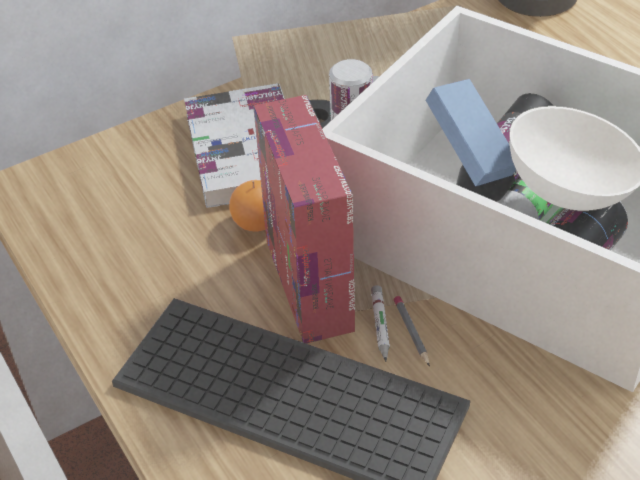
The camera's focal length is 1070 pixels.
The marker at pixel [380, 320] has a depth from the camera of 1190 mm.
The camera is separated from the box at pixel [307, 217] by 1052 mm.
The spot at [634, 216] has a depth from the camera of 1306 mm.
